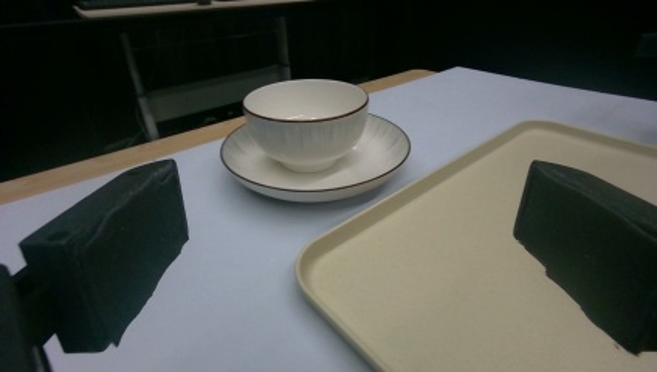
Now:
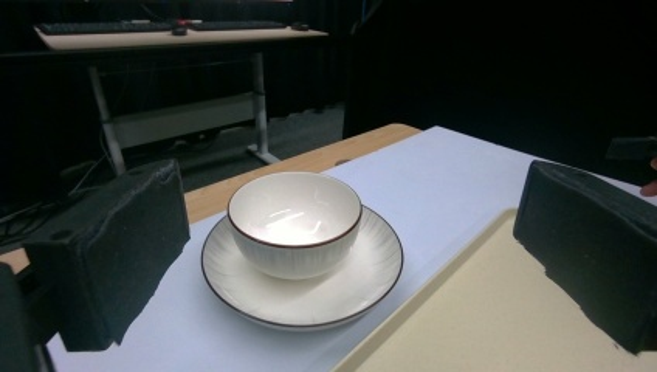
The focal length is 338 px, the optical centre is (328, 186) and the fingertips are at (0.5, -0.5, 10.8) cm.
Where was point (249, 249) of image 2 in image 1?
[261, 132]
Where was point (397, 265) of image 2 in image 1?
[403, 154]
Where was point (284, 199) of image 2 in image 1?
[297, 98]
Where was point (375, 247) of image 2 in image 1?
[385, 149]
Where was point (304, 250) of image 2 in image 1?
[311, 124]
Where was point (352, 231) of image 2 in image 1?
[357, 113]
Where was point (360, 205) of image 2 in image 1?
[366, 97]
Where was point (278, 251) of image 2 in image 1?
[287, 128]
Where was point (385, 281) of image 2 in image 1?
[390, 164]
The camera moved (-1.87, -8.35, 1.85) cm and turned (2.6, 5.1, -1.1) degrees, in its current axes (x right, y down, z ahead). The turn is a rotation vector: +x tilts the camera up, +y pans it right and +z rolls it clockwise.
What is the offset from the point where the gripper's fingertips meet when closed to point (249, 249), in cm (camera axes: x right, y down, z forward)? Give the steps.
Same point in image 1: (261, 132)
Lens distortion: small
Corrected for the turn = (261, 132) rotated by (-2.6, -5.1, 1.1) degrees = (231, 145)
Disparity in y = 145 - 249 = -104 px
Pixels from centre = 145 - 186 = -41 px
Depth = (focal length × move down - pixels from centre × move ahead) / disparity = (338 × (-8.35) - (-41) × 1.85) / (-104) = (-2822.3 - (-75.85)) / (-104) = -2746.45 / (-104) = 26.4 cm
Right of the camera = (x - centre x) × depth / focal length = (249 - 328) × 26.4 / 338 = -6.2 cm
Down from the camera = (y - centre y) × depth / focal length = (249 - 186) × 26.4 / 338 = 4.9 cm
Offset = (right, down, depth) - fingertips = (-6.2, 4.9, 26.4) - (0.5, -0.5, 10.8) = (-6.7, 5.4, 15.6) cm
Would the fingertips close on that exact spot? no
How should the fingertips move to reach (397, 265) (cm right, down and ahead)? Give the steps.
Same point in image 1: (403, 154)
Lens distortion: small
Corrected for the turn = (403, 154) rotated by (-2.6, -5.1, 1.1) degrees = (372, 171)
Disparity in y = 171 - 265 = -94 px
Pixels from centre = 171 - 186 = -15 px
Depth = (focal length × move down - pixels from centre × move ahead) / disparity = (338 × (-8.35) - (-15) × 1.85) / (-94) = (-2822.3 - (-27.75)) / (-94) = -2794.55 / (-94) = 29.7 cm
Right of the camera = (x - centre x) × depth / focal length = (397 - 328) × 29.7 / 338 = 6.1 cm
Down from the camera = (y - centre y) × depth / focal length = (265 - 186) × 29.7 / 338 = 6.9 cm
Offset = (right, down, depth) - fingertips = (6.1, 6.9, 29.7) - (0.5, -0.5, 10.8) = (5.6, 7.4, 18.9) cm
Would the fingertips close on that exact spot? no
